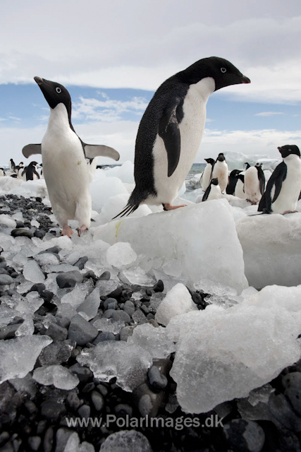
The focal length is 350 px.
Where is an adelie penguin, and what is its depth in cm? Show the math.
Location: (65, 160)
Endpoints: (51, 81), (78, 234)
Size in the image = sqrt((78 - 51)^2 + (234 - 81)^2) = 155 px
True size: about 67.6 cm
Distance from the camera = focal length * true size / size in the image = 350 * 67.6 / 155 = 152.6 cm
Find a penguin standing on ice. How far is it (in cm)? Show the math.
Location: (175, 130)
Endpoints: (128, 213), (213, 56)
Size in the image = sqrt((213 - 128)^2 + (213 - 56)^2) = 179 px
True size: about 65.1 cm
Distance from the camera = focal length * true size / size in the image = 350 * 65.1 / 179 = 127.3 cm
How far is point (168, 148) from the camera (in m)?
1.209
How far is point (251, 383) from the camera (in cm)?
57.3
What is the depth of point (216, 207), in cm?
108.6
